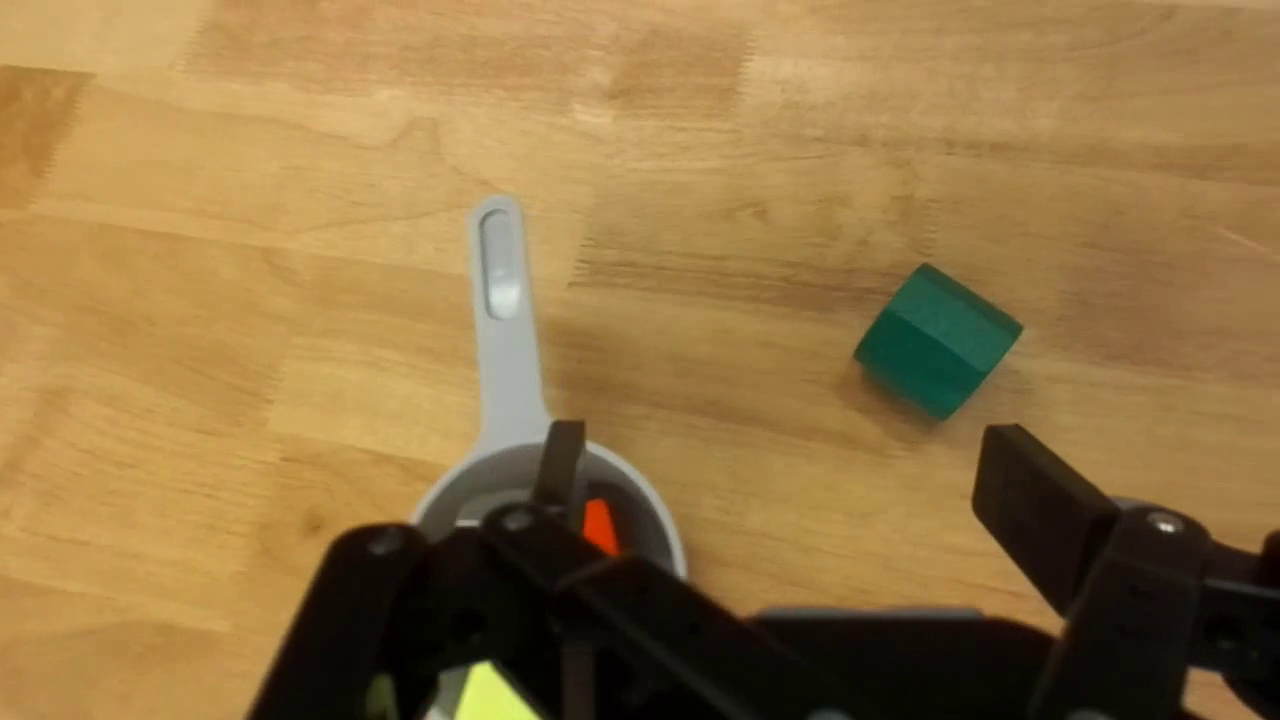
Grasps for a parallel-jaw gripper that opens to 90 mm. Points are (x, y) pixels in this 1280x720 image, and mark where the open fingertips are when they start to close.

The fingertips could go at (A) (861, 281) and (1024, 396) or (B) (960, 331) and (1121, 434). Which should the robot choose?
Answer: A

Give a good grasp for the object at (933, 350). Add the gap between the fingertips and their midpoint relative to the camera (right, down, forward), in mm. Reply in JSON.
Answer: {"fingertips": [[855, 304], [1001, 406]], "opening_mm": 59, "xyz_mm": [98, -3, 254]}

